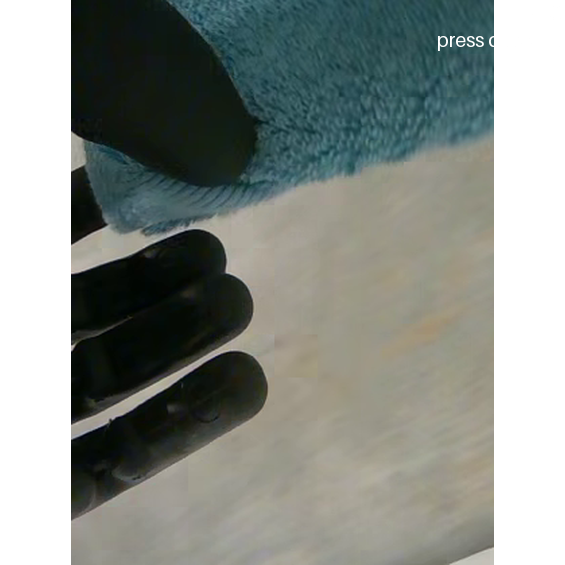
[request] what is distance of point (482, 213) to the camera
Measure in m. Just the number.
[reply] 0.522
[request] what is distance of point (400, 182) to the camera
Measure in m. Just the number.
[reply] 0.544
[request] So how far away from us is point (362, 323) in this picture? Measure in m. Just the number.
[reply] 0.585
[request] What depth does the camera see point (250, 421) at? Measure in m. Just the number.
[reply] 0.655
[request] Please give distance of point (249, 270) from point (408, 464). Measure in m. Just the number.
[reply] 0.276
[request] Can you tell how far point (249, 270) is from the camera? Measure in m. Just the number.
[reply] 0.621
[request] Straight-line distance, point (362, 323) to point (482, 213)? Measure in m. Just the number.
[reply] 0.169
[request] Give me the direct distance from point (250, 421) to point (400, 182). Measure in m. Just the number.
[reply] 0.334
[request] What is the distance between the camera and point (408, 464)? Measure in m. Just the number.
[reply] 0.595
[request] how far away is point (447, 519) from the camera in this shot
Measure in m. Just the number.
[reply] 0.590
